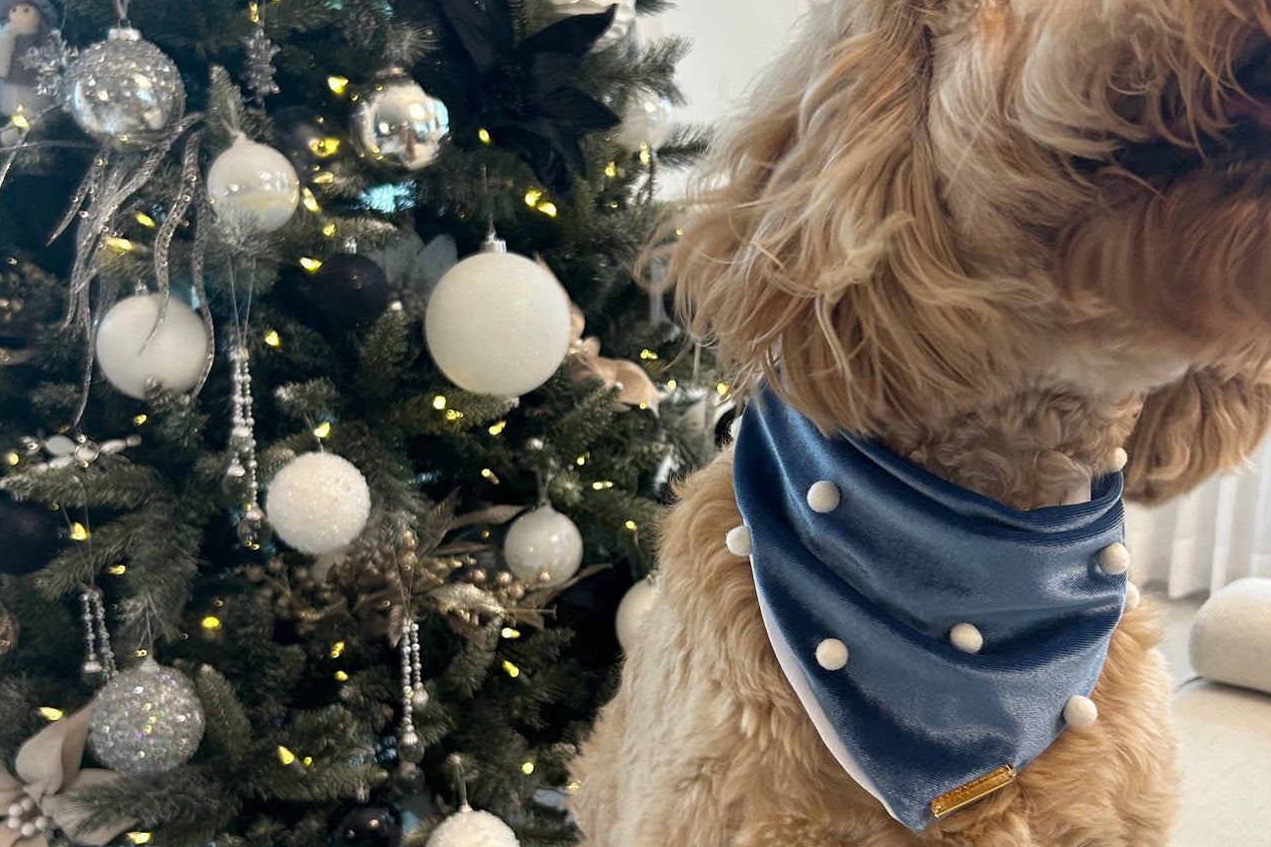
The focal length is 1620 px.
Check whether the width of the frosted white ball ornament at x=497, y=323 is under 60 mm.
[A] No
[B] Yes
[A]
Width of the blue velvet bandana greater than 450 mm?
[A] No
[B] Yes
[A]
Depth check: which is nearer the camera, the frosted white ball ornament at x=497, y=323 or the blue velvet bandana?
[A] the blue velvet bandana
[B] the frosted white ball ornament
[A]
